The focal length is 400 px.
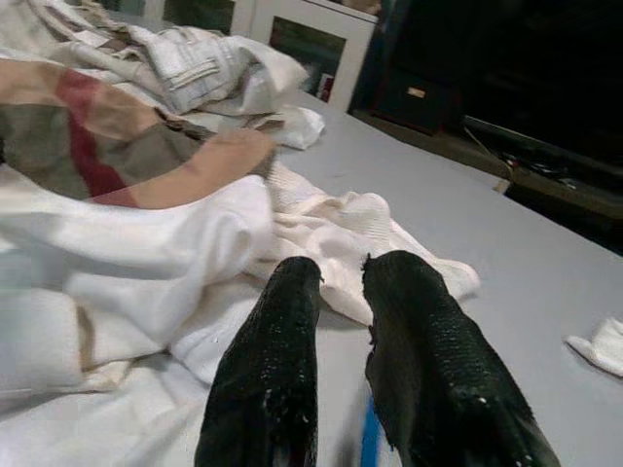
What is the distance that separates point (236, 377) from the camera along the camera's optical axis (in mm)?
63

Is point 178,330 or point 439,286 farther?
point 178,330

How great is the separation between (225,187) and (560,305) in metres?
0.322

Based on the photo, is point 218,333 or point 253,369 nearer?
point 253,369

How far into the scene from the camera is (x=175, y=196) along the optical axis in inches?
8.19

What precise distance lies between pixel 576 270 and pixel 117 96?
47.8 cm

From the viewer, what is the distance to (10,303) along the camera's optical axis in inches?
5.95

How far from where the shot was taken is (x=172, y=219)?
0.193 m

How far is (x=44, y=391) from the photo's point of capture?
0.143m

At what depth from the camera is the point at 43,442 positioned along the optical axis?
135 mm

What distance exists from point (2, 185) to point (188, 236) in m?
0.086

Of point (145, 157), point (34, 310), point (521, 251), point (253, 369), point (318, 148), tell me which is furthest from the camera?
point (318, 148)

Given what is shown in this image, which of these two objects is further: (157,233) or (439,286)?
(157,233)

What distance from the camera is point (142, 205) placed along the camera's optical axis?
19.9 centimetres

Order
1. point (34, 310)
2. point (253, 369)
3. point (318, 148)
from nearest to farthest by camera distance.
1. point (253, 369)
2. point (34, 310)
3. point (318, 148)

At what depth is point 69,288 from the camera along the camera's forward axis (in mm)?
168

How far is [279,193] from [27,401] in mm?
168

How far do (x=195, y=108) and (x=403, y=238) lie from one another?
0.833 ft

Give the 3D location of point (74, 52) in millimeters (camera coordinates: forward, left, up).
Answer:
(420, 254, 192)

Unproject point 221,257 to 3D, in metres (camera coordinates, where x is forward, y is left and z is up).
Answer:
(0.170, 0.039, -0.012)

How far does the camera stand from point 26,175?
0.184 meters

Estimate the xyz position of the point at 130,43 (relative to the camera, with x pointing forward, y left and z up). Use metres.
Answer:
(0.455, 0.210, 0.218)

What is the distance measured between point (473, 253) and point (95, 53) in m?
0.451
